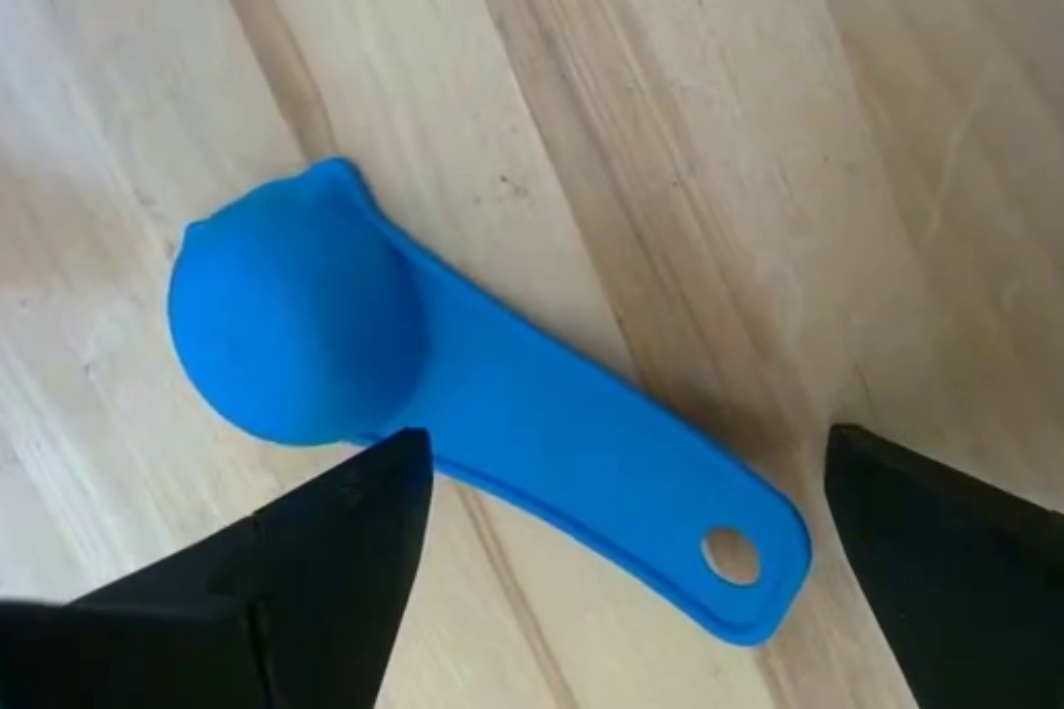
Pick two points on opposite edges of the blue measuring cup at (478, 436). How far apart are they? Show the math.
Real size ≈ 11.5 cm
Endpoints: (198, 222), (752, 646)
Apparent size = √((752 - 198)² + (646 - 222)²) = 698 px
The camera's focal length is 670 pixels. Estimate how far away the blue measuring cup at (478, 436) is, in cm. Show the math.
Depth = focal length × real size / apparent size = 670 × 11.5 / 698 = 11.0 cm
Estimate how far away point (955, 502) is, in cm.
7.8
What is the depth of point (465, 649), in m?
0.145
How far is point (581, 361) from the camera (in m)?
0.106
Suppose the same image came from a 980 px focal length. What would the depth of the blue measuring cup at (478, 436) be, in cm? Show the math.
Depth = focal length × real size / apparent size = 980 × 11.5 / 698 = 16.1 cm
